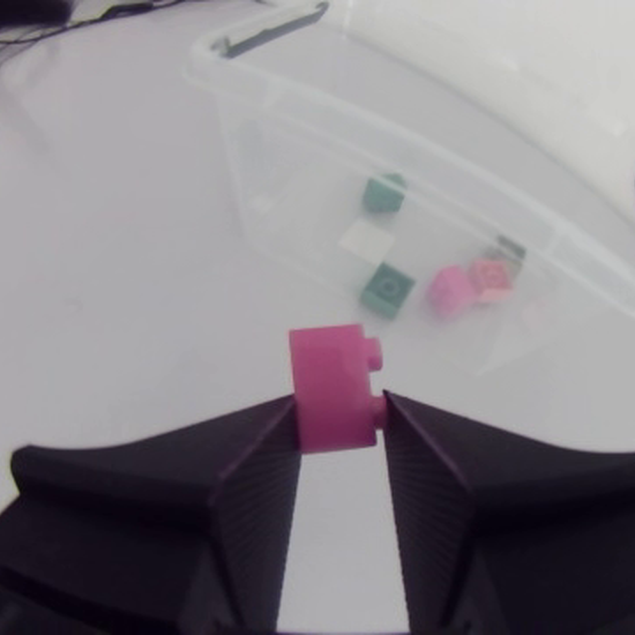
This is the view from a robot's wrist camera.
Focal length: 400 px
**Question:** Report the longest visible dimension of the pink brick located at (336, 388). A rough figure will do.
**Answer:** About 3 cm.

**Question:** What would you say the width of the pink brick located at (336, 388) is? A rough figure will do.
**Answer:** About 2 cm.

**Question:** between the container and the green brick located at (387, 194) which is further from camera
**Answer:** The container.

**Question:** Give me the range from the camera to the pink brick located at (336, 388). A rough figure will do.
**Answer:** About 10 cm.

